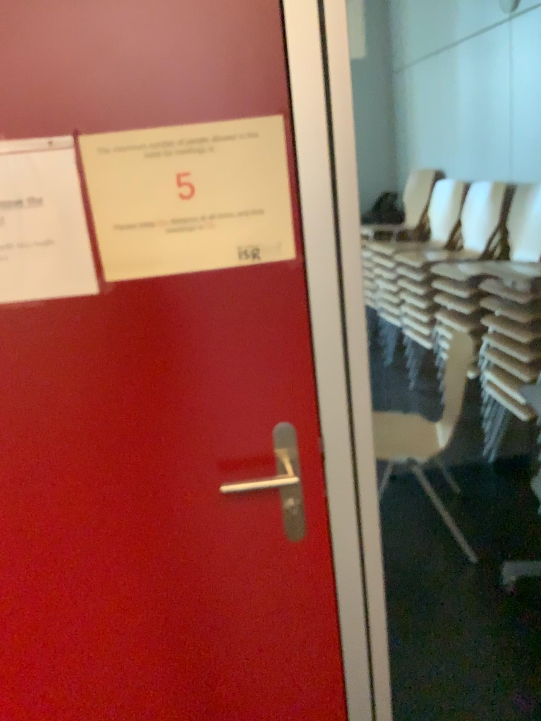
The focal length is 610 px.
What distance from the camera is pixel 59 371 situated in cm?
98

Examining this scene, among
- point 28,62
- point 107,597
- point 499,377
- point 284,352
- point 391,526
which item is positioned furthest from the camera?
point 499,377

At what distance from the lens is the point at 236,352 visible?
1.00 meters

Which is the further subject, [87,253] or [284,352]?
[284,352]

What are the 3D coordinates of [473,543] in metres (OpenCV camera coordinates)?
(0.82, 0.77, 2.47)

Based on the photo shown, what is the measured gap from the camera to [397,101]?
2.51 m

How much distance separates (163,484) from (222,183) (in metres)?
0.51

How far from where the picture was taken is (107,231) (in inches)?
36.1

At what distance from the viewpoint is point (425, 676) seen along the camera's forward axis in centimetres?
190

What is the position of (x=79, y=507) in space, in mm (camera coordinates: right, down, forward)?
(-325, 264, 1045)

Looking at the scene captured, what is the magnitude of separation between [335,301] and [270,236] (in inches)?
5.9

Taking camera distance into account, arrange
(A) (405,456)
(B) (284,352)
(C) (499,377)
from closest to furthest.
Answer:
1. (B) (284,352)
2. (A) (405,456)
3. (C) (499,377)

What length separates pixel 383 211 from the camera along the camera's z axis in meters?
2.56

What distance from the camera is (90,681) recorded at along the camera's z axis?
1146mm

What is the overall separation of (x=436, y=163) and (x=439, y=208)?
21 centimetres

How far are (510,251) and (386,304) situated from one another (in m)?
0.63

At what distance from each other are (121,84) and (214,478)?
64 cm

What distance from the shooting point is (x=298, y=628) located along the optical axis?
117 cm

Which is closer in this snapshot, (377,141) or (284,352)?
(284,352)

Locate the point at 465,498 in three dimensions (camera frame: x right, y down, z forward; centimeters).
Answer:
(88, 66, 276)

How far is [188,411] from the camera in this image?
1.02 m

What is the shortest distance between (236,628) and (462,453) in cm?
220

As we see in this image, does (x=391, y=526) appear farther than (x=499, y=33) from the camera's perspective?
No
